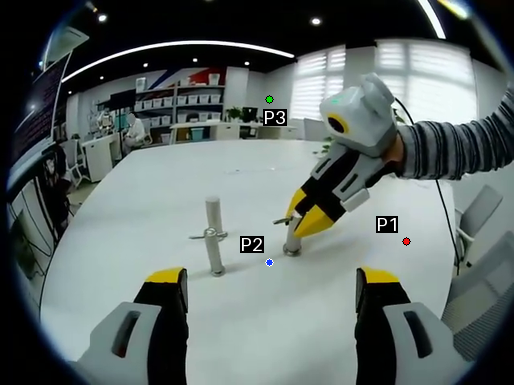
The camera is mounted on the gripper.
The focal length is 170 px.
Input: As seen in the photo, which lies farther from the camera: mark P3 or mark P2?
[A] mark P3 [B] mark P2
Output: [A] mark P3
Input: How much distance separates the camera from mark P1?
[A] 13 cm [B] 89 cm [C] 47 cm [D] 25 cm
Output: [D] 25 cm
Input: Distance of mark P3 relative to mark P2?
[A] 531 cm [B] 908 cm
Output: [A] 531 cm
